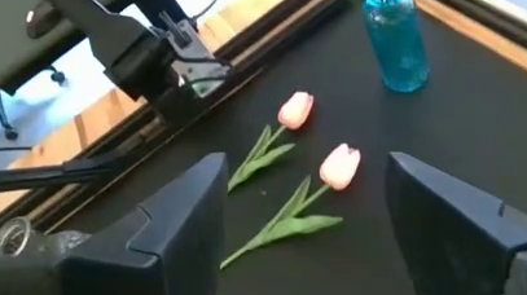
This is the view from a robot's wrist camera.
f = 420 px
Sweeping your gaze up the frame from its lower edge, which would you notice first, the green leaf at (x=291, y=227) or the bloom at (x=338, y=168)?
the green leaf
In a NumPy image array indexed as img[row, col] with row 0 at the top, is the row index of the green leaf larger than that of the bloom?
yes
